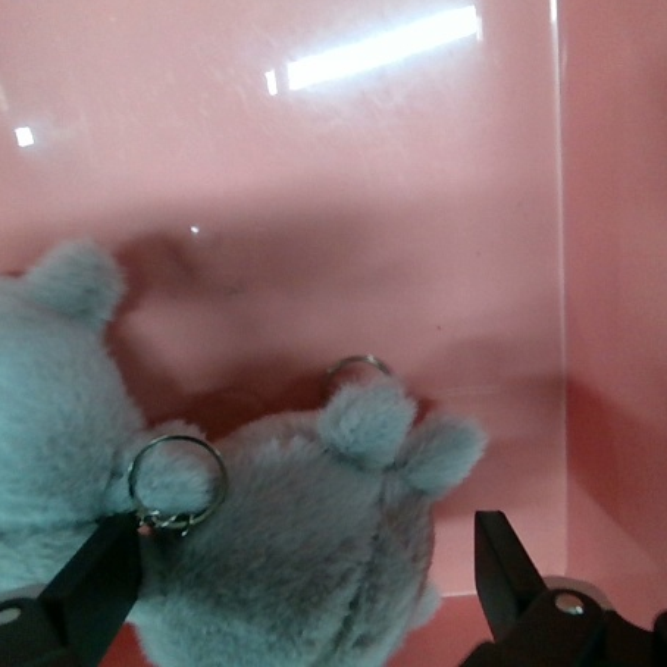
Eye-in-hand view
**Question:** How far in front of the tool tip does the glossy pink bin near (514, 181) sit along the gripper's axis, ignoring sideways offset?
**Answer:** 1.7 cm

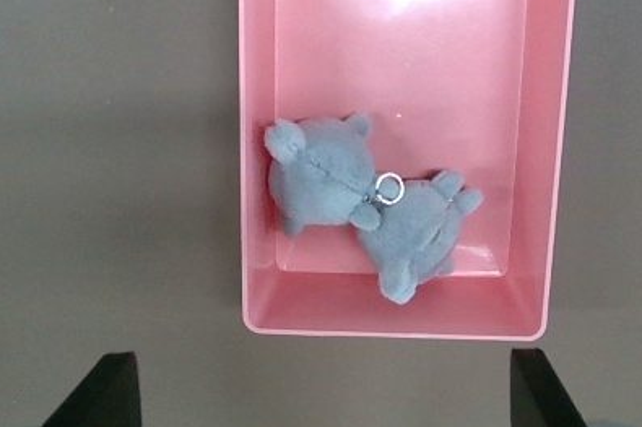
**Question:** How far in front of the tool tip does the glossy pink bin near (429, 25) sit along the gripper's axis, ignoring sideways offset?
**Answer:** 40.0 cm

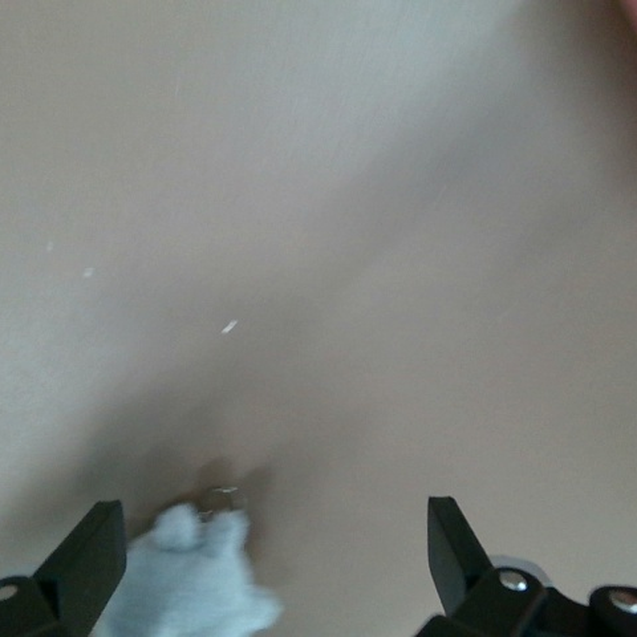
**Question:** How far in front of the tool tip does the fuzzy grey plush toy sit along the gripper's axis, ignoring sideways offset?
**Answer:** 10.6 cm

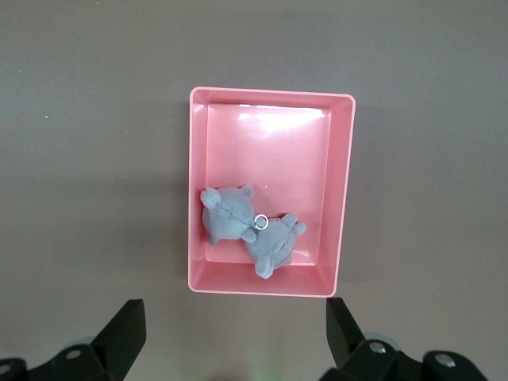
**Question:** How far in front of the tool tip does the glossy pink bin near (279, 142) sit along the gripper's axis, ignoring sideways offset?
**Answer:** 40.1 cm

